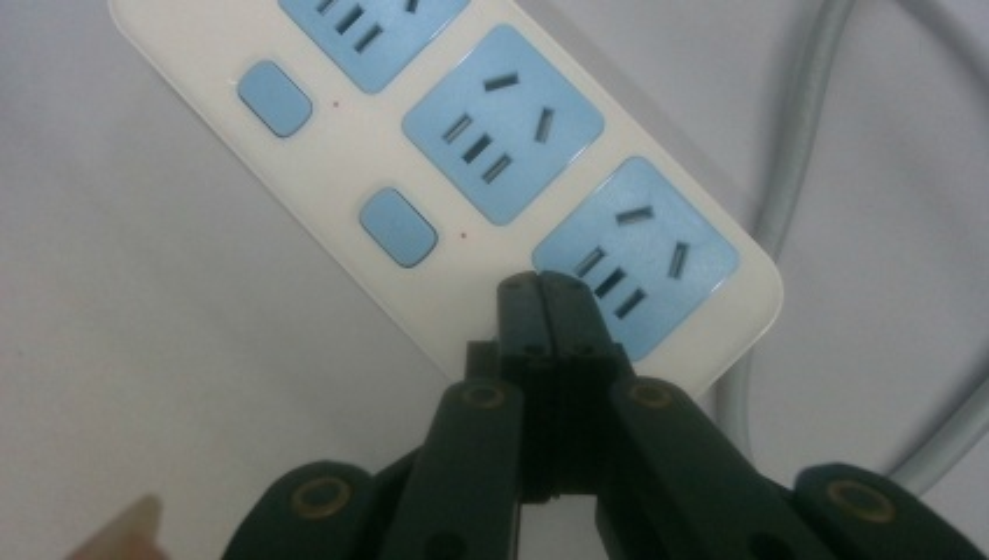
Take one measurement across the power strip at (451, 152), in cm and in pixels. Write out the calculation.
Real size ~ 7.0 cm
Endpoints: (340, 260), (561, 46)
Apparent size = sqrt((561 - 340)**2 + (260 - 46)**2) = 308 px
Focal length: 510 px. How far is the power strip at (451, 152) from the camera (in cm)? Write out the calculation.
Depth = focal length * real size / apparent size = 510 * 7.0 / 308 = 11.6 cm
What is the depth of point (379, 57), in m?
0.116
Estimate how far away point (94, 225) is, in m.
0.150
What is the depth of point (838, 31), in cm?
13.1
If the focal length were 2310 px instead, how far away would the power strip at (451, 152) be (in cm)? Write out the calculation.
Depth = focal length * real size / apparent size = 2310 * 7.0 / 308 = 52.5 cm
